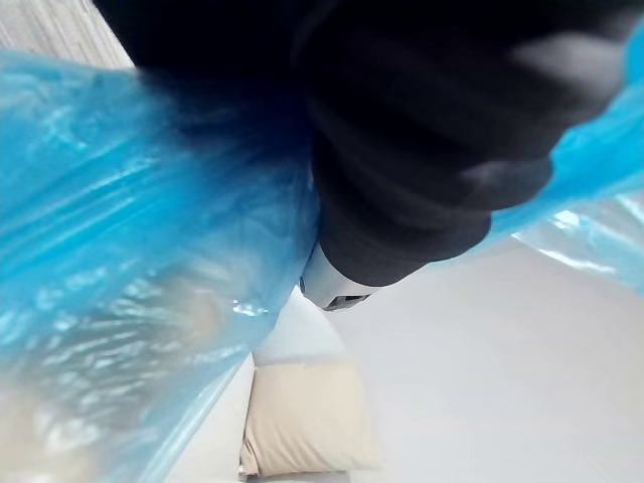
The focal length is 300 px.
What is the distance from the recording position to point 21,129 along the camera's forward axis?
10.1 centimetres

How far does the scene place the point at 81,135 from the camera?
10.3 cm

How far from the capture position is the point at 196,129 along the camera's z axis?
0.352ft

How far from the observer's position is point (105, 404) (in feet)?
0.37

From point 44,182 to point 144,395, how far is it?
0.08 meters

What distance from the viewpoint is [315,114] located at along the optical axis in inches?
2.60

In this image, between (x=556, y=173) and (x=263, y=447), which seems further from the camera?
(x=263, y=447)

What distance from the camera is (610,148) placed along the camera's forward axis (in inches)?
6.34

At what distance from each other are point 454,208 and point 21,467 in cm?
16.2

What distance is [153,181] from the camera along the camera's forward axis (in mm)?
107

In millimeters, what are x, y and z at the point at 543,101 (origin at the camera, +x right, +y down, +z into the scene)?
(32, -22, 46)

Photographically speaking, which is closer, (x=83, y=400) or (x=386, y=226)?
(x=386, y=226)

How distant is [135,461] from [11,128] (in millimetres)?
130

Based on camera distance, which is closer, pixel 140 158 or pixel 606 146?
pixel 140 158

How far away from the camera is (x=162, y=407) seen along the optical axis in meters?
0.12

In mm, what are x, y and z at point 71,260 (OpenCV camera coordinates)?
(-88, 4, 103)

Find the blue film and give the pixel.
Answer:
(120, 201)

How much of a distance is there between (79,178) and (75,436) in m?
0.09
